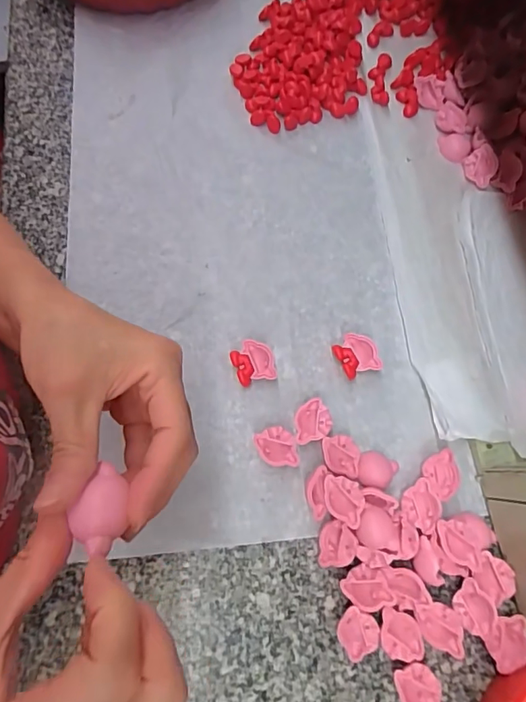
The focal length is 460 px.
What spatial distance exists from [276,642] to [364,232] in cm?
34.2

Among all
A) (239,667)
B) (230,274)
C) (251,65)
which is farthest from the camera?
(251,65)

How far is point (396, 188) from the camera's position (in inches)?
17.32

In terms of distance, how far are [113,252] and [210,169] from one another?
125 millimetres

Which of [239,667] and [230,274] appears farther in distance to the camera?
[230,274]

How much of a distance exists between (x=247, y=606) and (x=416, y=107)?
1.546ft

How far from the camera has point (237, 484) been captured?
1.237 feet

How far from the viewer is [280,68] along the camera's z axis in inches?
17.63

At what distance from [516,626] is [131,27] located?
0.647m

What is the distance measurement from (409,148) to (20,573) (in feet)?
1.492

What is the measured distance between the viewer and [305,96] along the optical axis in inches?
17.44

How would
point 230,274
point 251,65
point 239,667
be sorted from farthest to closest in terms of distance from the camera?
1. point 251,65
2. point 230,274
3. point 239,667

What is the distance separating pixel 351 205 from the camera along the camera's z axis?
0.441 meters

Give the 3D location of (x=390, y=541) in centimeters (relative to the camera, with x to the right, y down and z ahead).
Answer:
(9.2, 13.5, 35.4)

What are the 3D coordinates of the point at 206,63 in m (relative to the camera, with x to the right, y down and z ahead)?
(-0.061, -0.307, 0.454)

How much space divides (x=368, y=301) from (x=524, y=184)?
186 mm

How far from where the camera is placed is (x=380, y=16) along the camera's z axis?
470mm

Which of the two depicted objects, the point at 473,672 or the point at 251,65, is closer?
the point at 473,672

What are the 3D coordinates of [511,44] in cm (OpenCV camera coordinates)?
(24.8, -30.6, 43.6)

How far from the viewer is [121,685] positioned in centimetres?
15.7

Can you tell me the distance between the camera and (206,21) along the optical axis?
1.540 feet

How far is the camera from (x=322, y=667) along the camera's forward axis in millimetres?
356
